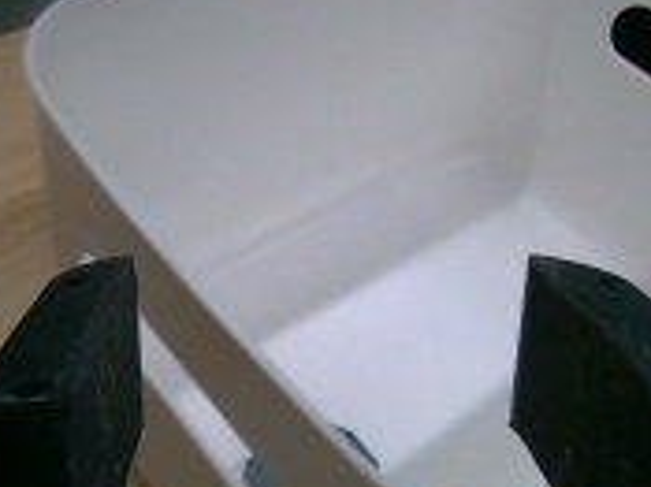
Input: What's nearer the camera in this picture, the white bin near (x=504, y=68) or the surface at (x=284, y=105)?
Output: the surface at (x=284, y=105)
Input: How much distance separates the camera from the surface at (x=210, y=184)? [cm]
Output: Roughly 30.7 centimeters.
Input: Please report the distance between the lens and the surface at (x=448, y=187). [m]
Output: Around 0.403 meters.
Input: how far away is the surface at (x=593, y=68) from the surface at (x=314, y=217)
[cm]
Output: Approximately 13.7 centimeters.
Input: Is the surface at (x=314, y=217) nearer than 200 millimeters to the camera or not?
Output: No
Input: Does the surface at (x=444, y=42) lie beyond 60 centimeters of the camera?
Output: No
